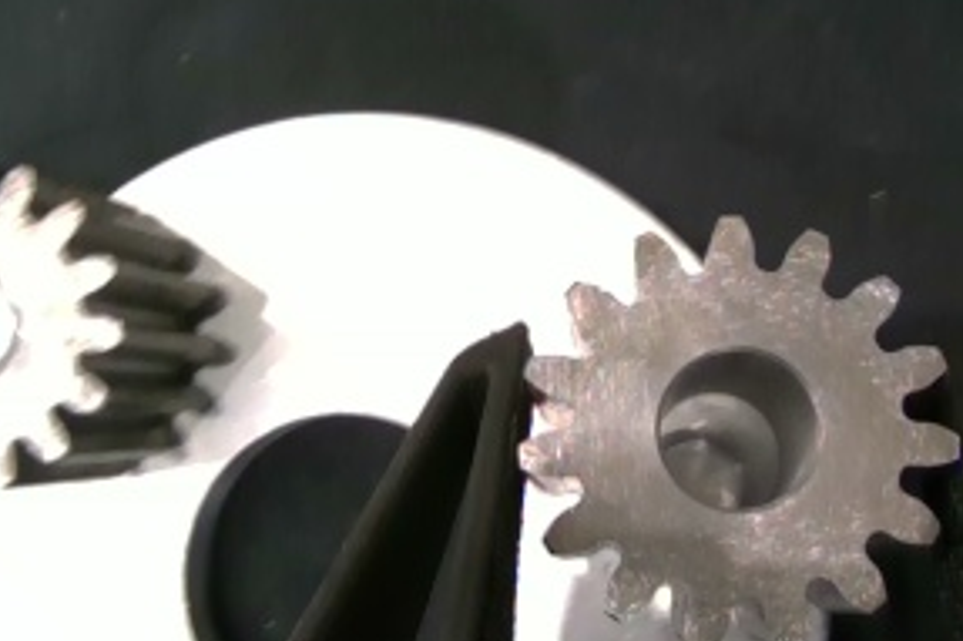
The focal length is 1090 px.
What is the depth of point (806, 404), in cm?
10.4
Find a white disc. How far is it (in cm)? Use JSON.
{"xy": [407, 233], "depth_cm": 16.1}
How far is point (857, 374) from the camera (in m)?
0.10
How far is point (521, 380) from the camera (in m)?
0.11
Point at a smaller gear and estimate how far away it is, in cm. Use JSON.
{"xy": [18, 343], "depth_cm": 13.6}
